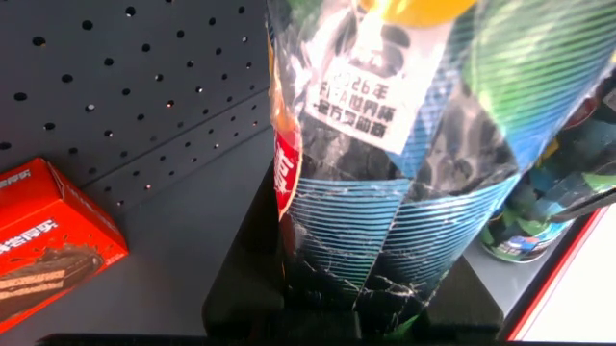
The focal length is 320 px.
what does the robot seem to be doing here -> It seems to be picking up or placing a packaged product on a store-style shelf.
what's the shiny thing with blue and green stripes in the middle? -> It's a glossy plastic package with Chinese text printed on a white patch.
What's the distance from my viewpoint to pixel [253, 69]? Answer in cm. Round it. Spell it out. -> twenty-eight centimetres
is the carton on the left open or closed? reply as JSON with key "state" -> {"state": "closed"}
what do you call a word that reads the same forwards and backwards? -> It's called a palindrome, like "level".
